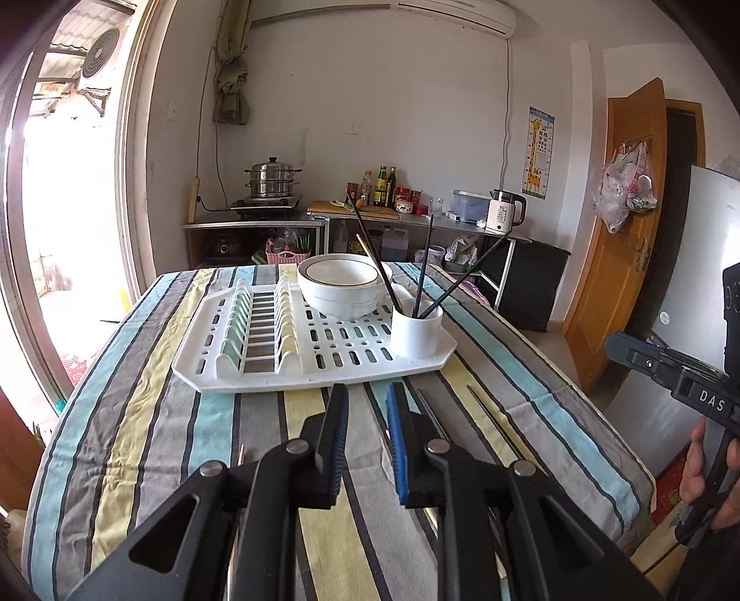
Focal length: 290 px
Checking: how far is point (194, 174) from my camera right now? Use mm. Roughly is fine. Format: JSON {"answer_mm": 1142}
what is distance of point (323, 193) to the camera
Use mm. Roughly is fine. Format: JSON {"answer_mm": 1616}
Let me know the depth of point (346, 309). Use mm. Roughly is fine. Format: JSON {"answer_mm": 425}
